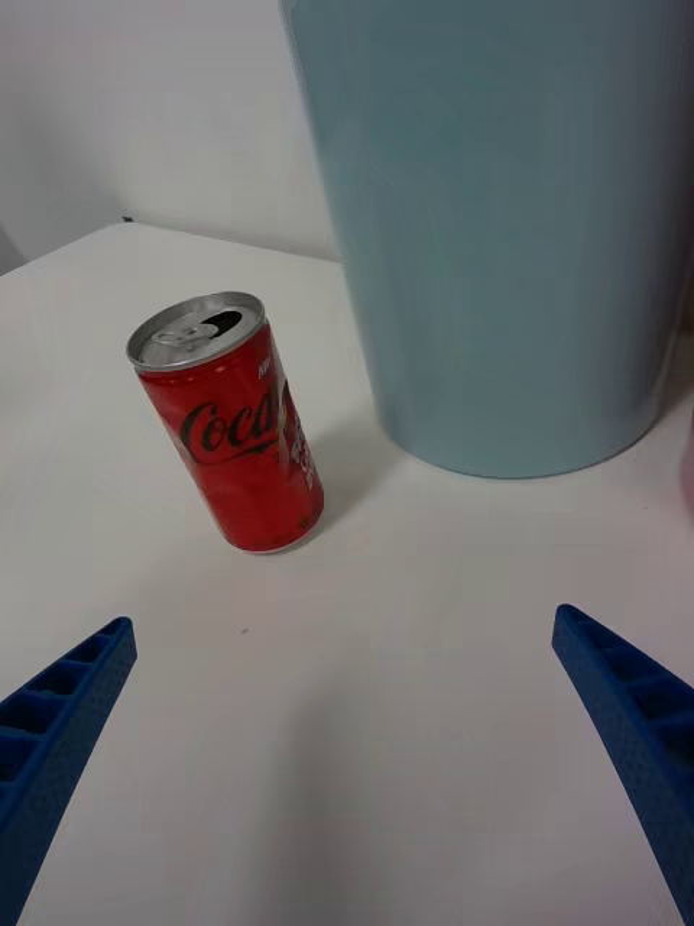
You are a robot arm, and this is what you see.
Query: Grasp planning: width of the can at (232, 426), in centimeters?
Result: approximately 4.9 centimeters
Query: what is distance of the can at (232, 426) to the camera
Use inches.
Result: approximately 8.2 inches
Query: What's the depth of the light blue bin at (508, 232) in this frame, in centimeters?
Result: approximately 18.3 centimeters
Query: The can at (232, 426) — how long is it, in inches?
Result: approximately 4.4 inches
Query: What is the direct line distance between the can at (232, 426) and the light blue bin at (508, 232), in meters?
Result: approximately 0.115 meters
